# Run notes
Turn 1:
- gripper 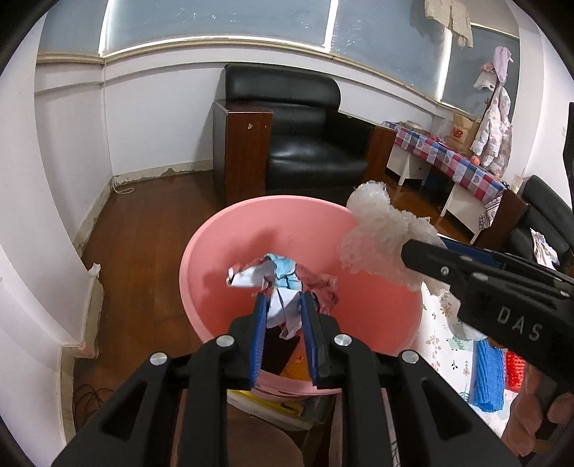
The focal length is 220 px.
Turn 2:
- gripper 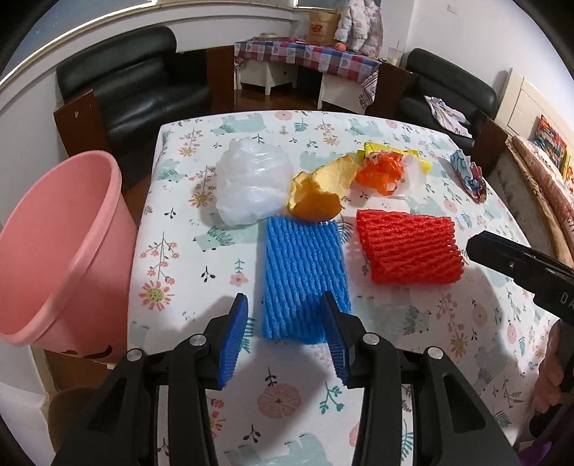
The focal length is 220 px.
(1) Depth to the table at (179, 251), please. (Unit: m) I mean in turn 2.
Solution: 0.146 metres
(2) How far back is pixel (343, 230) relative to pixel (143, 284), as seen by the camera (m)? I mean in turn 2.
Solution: 0.052 metres
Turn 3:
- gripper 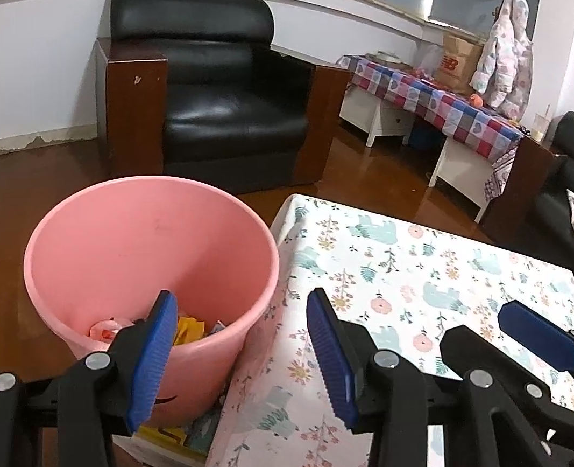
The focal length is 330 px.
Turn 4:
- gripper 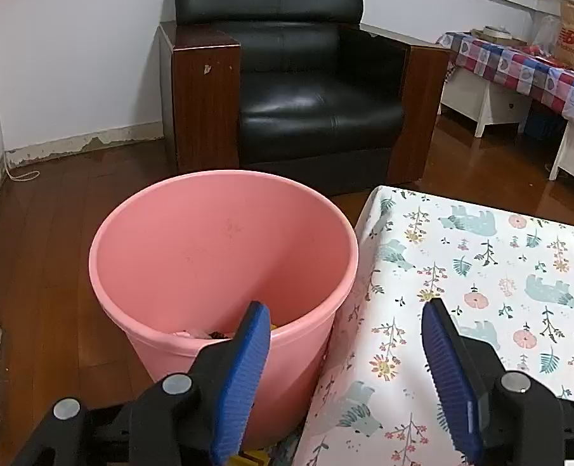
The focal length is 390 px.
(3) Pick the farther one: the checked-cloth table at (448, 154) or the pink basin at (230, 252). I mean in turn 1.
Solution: the checked-cloth table
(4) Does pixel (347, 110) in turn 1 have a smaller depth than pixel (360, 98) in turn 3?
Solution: yes
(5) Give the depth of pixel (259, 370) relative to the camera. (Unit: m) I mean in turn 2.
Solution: 0.108 metres
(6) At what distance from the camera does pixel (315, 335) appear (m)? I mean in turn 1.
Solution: 0.084 metres
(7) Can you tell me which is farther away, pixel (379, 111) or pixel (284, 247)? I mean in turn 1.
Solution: pixel (379, 111)
